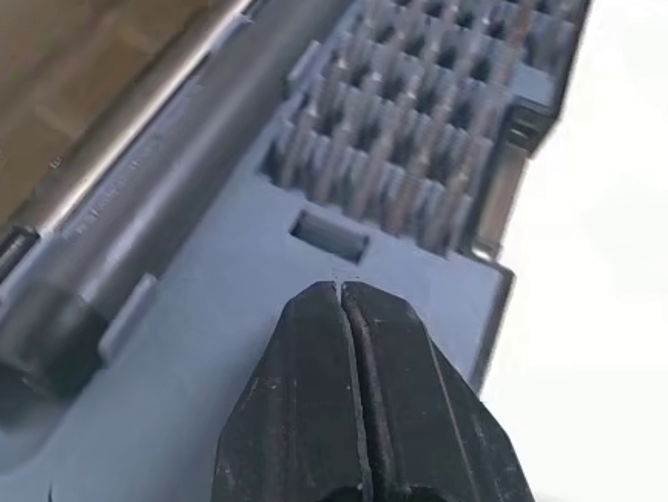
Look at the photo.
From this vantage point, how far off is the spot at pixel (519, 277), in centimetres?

13.5 centimetres

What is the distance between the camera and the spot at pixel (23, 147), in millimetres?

125 millimetres

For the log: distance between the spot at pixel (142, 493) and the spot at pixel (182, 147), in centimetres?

6.0 centimetres

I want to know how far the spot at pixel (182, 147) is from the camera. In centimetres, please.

11.2 centimetres

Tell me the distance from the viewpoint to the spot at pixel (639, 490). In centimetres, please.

11.5 centimetres

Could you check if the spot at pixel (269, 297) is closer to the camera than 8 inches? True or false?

True

